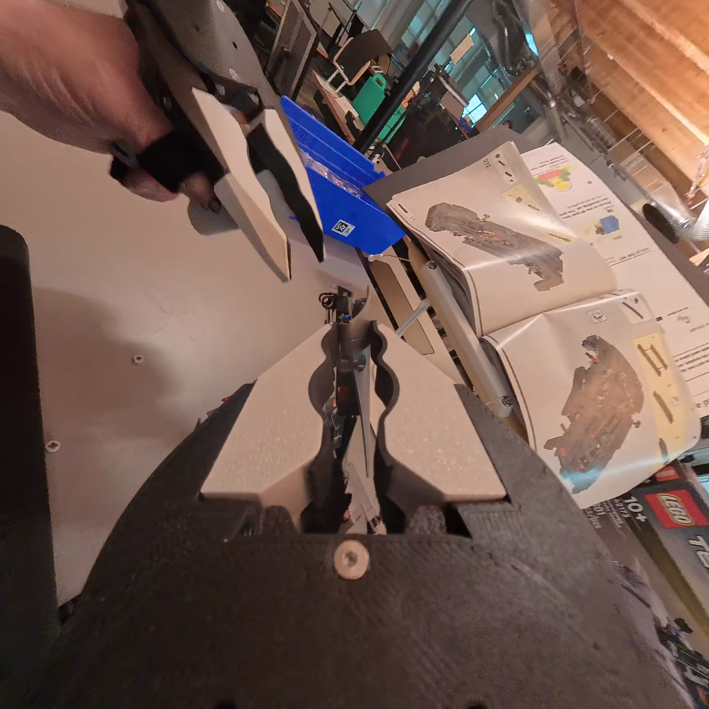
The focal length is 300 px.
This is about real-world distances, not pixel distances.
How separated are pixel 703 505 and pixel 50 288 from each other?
70.2cm

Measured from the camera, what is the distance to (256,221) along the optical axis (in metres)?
0.17

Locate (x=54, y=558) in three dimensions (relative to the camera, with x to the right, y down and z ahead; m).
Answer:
(-0.191, 0.130, 0.190)

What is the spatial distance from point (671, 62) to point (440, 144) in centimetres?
428.5

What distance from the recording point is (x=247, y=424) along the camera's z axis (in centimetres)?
7.9

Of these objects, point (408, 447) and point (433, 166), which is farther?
point (433, 166)

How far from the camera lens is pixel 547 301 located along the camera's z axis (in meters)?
0.35

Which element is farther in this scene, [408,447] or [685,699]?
[685,699]

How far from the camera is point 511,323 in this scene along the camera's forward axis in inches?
13.98

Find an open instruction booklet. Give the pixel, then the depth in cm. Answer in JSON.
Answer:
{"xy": [499, 237], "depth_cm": 38.2}

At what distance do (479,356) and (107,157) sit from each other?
0.51 meters

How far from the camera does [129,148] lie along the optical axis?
0.596ft

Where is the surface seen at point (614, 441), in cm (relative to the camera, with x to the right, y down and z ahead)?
(28.2, 9.4, 32.3)

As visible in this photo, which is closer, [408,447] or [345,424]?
[408,447]

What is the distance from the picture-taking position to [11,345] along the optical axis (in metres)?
0.21

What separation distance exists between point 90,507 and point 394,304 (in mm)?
569

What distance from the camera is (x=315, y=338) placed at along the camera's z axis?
11.7 cm

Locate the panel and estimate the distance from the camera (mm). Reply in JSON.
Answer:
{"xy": [347, 383], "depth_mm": 146}

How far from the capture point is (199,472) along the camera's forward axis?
67mm
